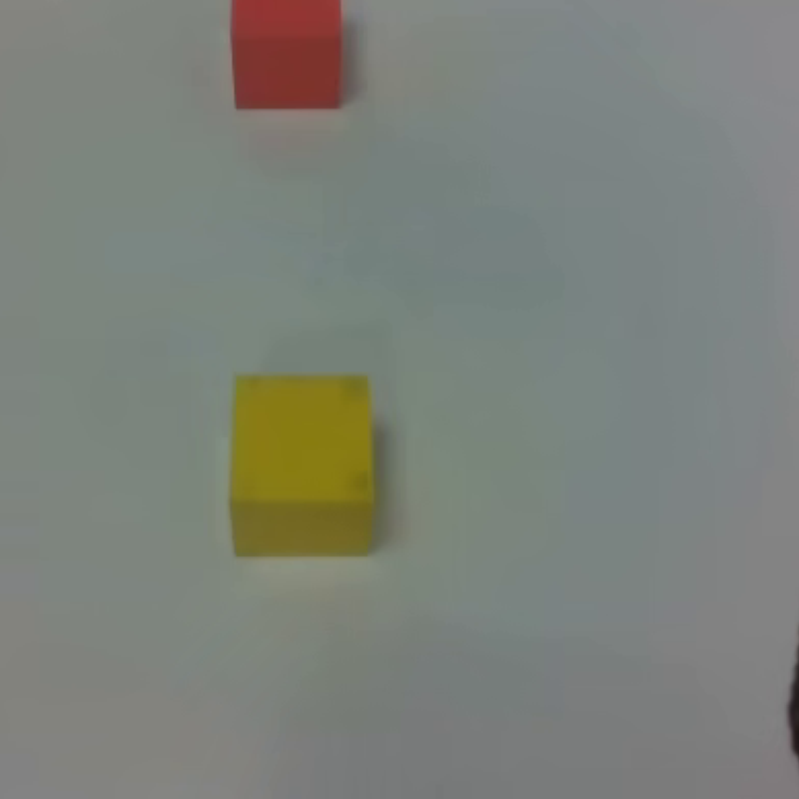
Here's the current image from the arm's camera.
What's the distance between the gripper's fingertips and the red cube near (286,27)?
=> 344 mm
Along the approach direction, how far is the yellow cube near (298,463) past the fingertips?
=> 204 mm
